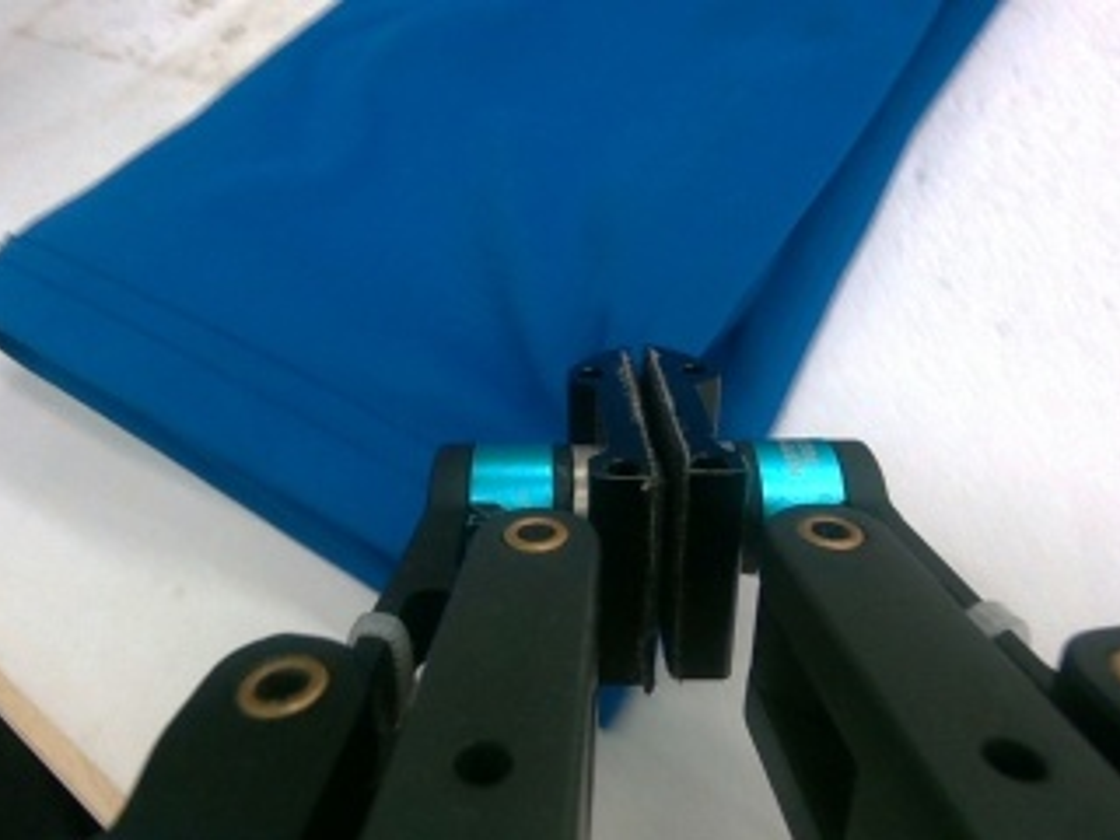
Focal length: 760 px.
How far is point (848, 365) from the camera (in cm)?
13.4
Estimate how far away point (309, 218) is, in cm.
17.6
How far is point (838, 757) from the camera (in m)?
0.063
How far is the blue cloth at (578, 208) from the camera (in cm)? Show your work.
Physical size ~ 20.0 cm
Edges: (85, 400), (949, 64)
Size in pixels = sqrt((949 - 85)**2 + (400 - 64)**2) = 927 px
Distance from the camera = focal length * physical size / size in pixels = 760 * 20.0 / 927 = 16.4 cm
